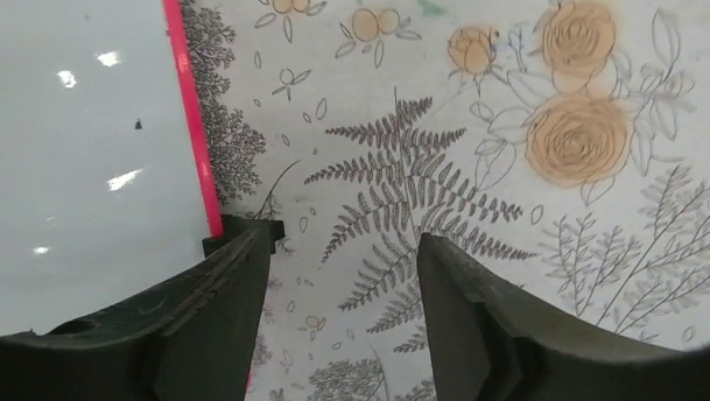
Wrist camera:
<question>Estimate the distance from the camera to the spot at 67,250.</question>
<answer>around 194 millimeters</answer>
<question>The spot at 5,292 to the whiteboard at 2,110, how far?</question>
<answer>around 69 millimeters</answer>
<question>Depth to the whiteboard at 2,110, please.</question>
<answer>around 168 millimeters</answer>
<question>please estimate depth for the spot at 386,260</question>
<answer>around 248 millimeters</answer>
<question>Measure the spot at 386,260 to the spot at 67,250, straight line.</question>
<answer>around 139 millimeters</answer>
<question>What's the camera's distance to the spot at 667,321?</question>
<answer>around 228 millimeters</answer>
<question>From the camera, how far is the spot at 86,329?</question>
<answer>around 78 millimeters</answer>
